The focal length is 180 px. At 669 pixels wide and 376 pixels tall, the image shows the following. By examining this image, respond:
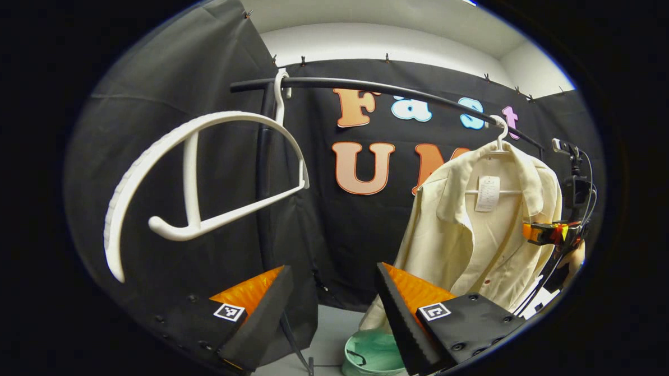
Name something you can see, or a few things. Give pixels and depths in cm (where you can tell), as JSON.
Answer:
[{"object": "green laundry hamper", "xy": [370, 354]}, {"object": "empty white hanger", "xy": [199, 167]}, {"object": "cream shirt", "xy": [469, 234], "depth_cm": 28.3}, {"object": "black rail", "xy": [368, 87], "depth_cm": 22.7}]

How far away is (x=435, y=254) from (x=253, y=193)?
0.711 m

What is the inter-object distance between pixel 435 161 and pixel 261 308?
1.010 metres

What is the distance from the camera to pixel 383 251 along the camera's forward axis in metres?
0.991

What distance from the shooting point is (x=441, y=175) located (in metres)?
0.345

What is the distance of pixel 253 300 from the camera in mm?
79

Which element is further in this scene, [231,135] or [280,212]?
[280,212]

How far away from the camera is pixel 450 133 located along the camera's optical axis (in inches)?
32.55

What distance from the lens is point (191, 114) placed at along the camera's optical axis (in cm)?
34.3

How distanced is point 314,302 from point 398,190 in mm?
1000

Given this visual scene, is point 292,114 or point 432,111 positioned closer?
point 432,111

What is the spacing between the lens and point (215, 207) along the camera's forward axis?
48.0 centimetres

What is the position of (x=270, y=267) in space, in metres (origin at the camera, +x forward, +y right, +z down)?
(0.223, -0.092, 0.131)

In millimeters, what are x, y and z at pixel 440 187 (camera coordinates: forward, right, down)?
(341, 230, -1)

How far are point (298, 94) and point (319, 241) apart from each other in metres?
1.105

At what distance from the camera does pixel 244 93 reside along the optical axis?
0.592 m

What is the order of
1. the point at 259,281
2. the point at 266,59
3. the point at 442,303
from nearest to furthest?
the point at 442,303, the point at 259,281, the point at 266,59

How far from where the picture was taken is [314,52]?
942mm
